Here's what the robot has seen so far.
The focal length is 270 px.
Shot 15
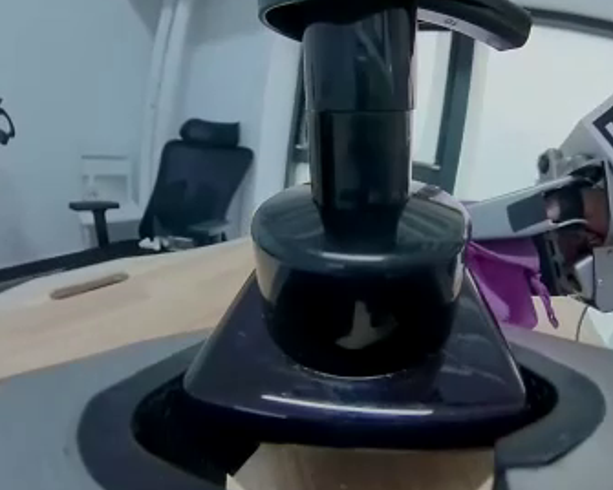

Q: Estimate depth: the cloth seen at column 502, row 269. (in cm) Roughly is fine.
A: about 17 cm
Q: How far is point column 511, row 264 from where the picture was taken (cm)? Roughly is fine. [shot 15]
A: about 17 cm
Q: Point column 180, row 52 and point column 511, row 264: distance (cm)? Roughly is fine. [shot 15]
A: about 181 cm
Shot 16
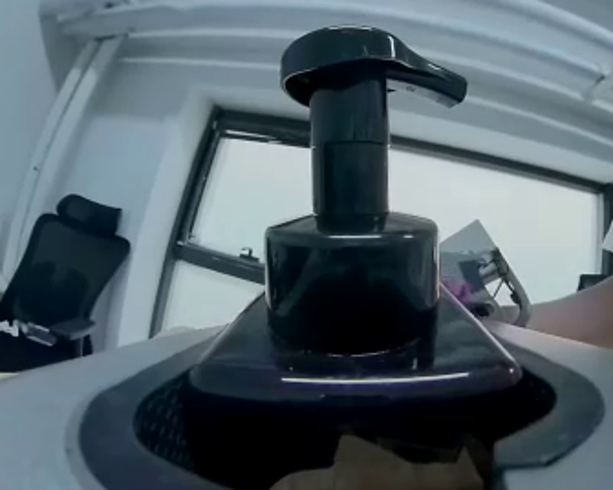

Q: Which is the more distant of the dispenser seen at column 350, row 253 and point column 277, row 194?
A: point column 277, row 194
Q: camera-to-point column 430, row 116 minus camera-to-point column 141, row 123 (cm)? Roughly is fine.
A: about -25 cm
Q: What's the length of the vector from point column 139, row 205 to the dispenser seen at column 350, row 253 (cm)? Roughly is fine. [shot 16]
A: about 149 cm
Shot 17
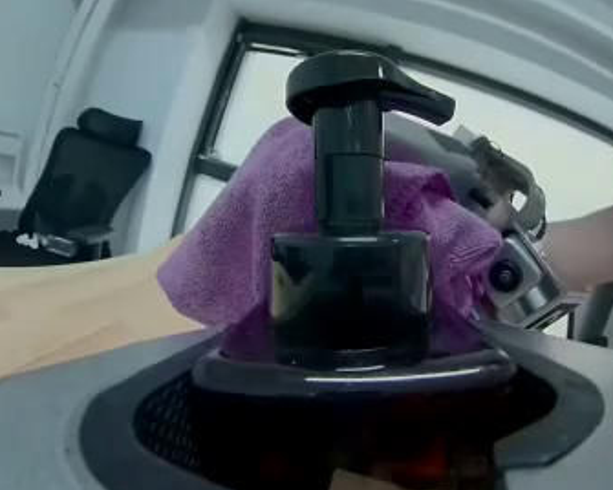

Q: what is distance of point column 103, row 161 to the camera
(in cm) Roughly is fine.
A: about 112 cm
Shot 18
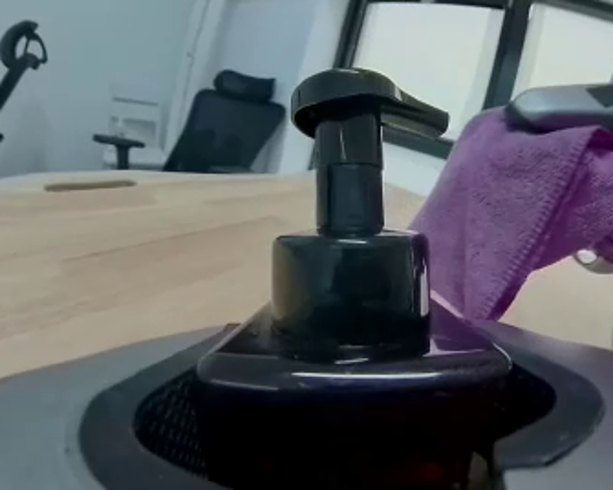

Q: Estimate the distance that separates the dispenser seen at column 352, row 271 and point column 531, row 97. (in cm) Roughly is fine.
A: about 13 cm
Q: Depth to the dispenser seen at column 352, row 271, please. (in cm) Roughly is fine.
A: about 8 cm
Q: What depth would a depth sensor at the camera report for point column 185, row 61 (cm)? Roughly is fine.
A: about 136 cm
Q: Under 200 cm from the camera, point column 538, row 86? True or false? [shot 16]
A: true
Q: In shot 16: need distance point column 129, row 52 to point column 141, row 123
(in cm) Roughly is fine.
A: about 60 cm
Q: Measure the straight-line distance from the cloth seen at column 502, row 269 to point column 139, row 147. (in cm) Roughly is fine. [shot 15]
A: about 213 cm
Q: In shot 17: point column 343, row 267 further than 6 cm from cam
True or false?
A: true
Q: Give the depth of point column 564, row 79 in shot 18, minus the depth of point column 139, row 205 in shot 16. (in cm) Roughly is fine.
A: -55 cm
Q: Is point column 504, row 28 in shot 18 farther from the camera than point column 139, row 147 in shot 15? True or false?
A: false
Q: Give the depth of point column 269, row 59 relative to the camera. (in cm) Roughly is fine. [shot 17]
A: about 132 cm
